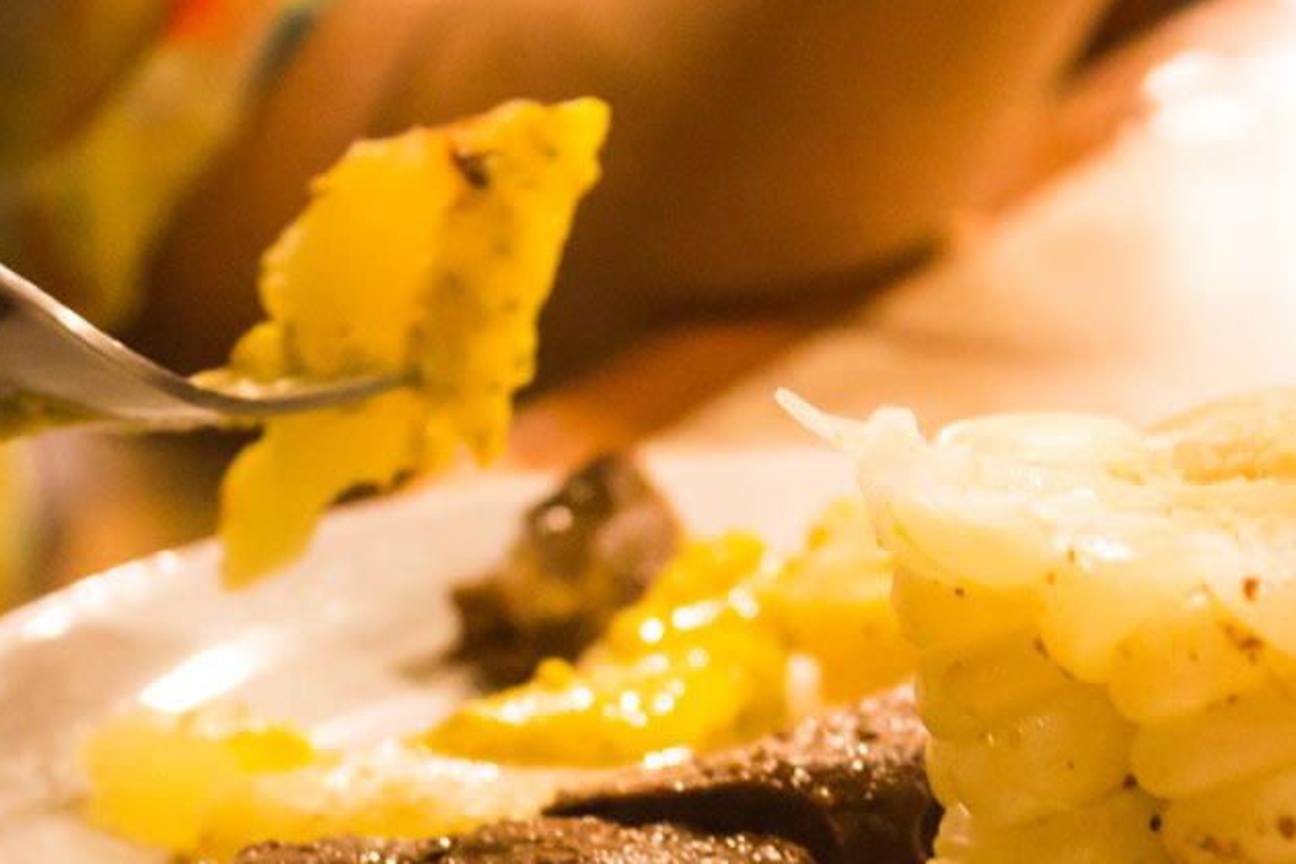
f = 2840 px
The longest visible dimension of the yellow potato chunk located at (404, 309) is 5.9 cm.
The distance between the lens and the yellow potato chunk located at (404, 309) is 28.3 cm.
